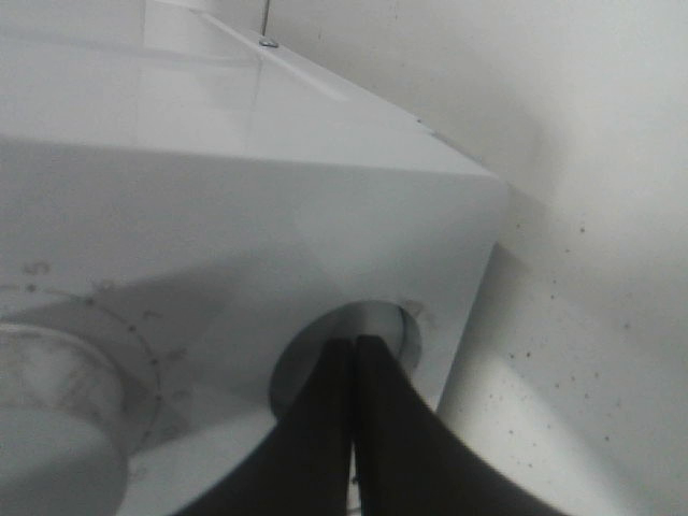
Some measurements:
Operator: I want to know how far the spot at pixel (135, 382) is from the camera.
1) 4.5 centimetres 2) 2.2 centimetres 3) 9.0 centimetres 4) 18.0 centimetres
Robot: 3) 9.0 centimetres
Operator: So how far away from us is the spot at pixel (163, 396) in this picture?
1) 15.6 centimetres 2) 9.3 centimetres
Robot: 2) 9.3 centimetres
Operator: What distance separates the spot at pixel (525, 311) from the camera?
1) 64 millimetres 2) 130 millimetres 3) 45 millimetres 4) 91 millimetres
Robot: 2) 130 millimetres
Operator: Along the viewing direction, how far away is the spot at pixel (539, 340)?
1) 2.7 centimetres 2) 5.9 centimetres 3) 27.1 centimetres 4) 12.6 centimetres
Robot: 4) 12.6 centimetres
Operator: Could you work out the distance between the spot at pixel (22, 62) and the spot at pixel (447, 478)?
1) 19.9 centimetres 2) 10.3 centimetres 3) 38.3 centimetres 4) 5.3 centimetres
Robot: 2) 10.3 centimetres
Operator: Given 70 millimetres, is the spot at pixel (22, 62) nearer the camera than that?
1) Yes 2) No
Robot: 2) No
